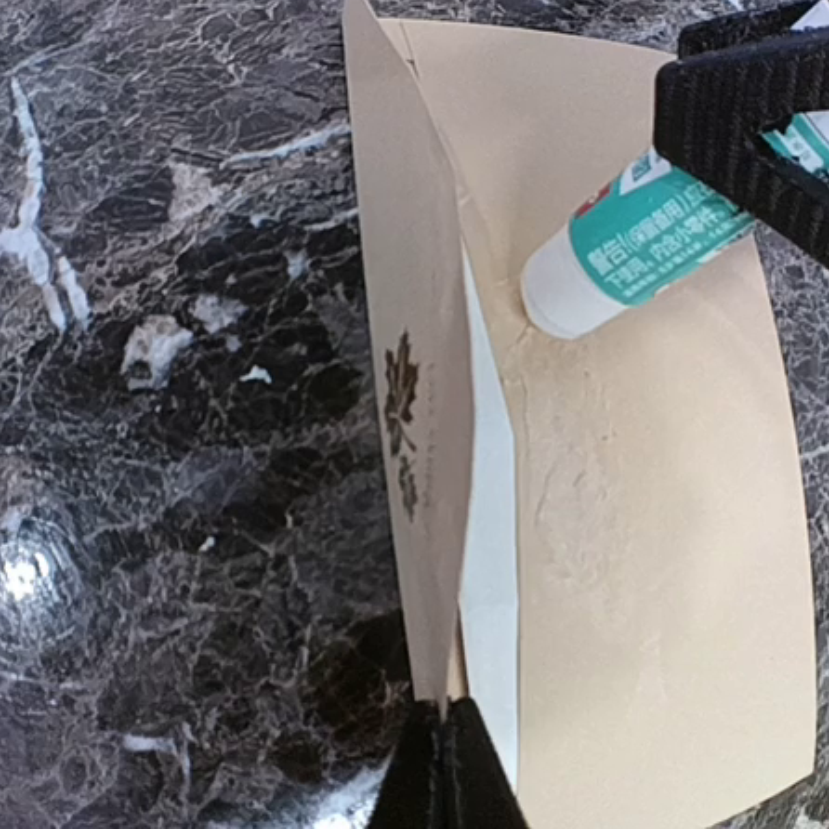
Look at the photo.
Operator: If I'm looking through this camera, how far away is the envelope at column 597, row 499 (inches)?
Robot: approx. 5.4 inches
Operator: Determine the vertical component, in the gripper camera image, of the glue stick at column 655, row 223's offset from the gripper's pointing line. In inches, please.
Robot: up 2.8 inches
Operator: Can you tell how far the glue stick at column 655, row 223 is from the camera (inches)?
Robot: approx. 4.1 inches
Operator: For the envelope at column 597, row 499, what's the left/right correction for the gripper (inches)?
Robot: right 1.3 inches
